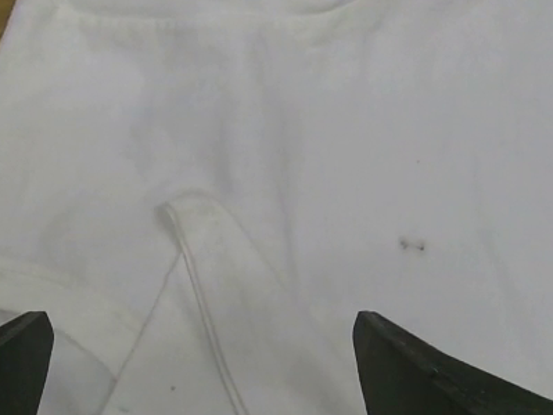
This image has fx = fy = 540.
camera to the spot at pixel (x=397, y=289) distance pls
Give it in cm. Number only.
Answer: 29.6
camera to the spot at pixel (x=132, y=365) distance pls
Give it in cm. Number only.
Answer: 26.3
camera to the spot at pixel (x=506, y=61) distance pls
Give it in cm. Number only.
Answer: 34.1
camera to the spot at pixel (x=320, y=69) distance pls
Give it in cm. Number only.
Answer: 31.7
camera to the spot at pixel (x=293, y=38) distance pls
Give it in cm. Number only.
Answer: 31.7
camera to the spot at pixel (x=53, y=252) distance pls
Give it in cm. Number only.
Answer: 26.7
